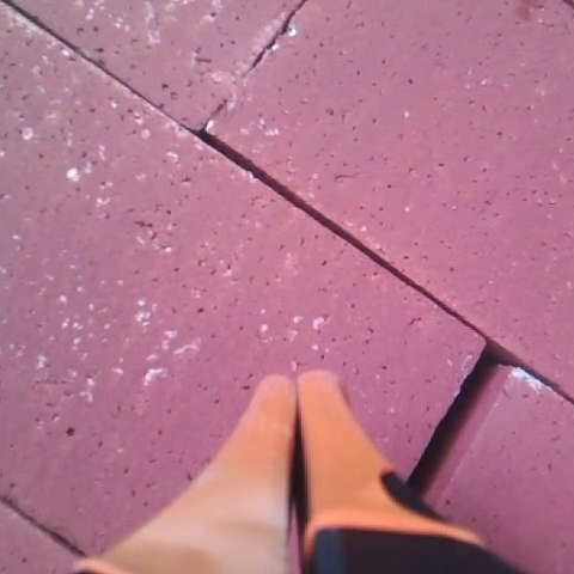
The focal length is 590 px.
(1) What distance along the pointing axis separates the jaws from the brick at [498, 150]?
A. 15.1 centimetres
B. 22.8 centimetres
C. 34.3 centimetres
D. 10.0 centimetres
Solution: D
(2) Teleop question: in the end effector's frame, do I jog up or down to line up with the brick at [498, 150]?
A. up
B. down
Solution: A
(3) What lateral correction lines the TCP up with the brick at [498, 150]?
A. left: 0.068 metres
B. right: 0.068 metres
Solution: B
